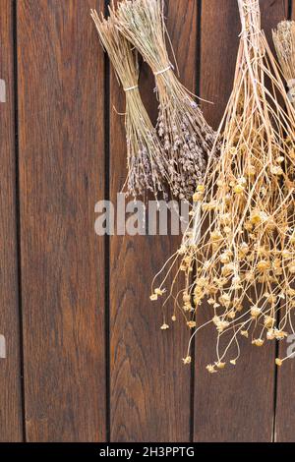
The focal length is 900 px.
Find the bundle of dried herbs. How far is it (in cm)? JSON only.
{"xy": [137, 116], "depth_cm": 130.5}
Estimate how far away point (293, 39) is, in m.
1.275
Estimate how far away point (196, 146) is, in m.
1.279
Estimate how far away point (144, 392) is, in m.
1.402
